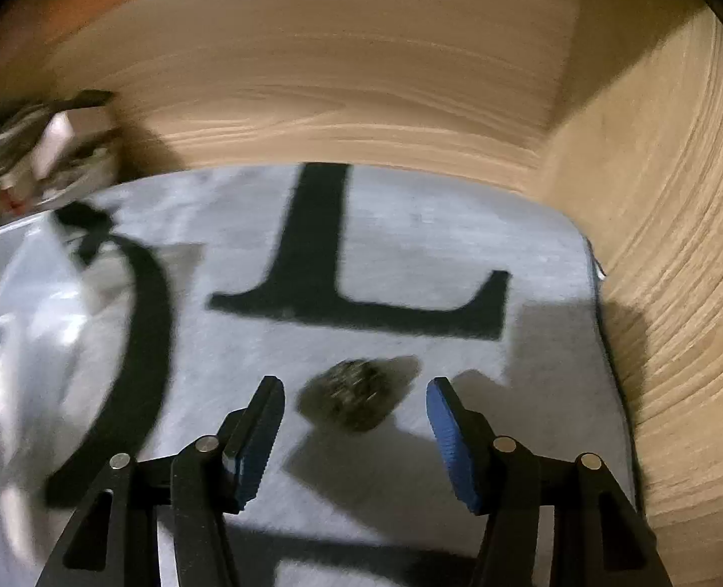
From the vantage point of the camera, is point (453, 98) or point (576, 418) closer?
point (576, 418)

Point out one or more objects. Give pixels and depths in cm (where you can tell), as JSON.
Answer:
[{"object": "mat", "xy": [412, 227], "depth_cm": 19.9}, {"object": "bin", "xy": [6, 338]}]

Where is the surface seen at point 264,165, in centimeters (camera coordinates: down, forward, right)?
(-10.9, 23.5, -8.0)

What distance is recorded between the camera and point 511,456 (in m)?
0.067

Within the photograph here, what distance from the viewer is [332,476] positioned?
4.29 inches

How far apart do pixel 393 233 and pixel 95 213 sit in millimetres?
258

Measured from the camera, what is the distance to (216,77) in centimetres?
20.1

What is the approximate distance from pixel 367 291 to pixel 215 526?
13.8cm

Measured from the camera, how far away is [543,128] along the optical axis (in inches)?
8.76

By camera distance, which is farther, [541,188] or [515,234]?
[541,188]

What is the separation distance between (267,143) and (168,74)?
128mm

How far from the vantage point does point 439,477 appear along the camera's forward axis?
11.1 centimetres

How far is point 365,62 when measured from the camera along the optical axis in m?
0.200

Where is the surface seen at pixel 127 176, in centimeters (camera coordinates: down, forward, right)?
(-13.3, 24.8, -25.3)

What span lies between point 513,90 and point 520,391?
241 millimetres

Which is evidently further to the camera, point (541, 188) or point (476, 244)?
point (541, 188)

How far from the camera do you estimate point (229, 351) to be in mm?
140

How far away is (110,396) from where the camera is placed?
11.5cm
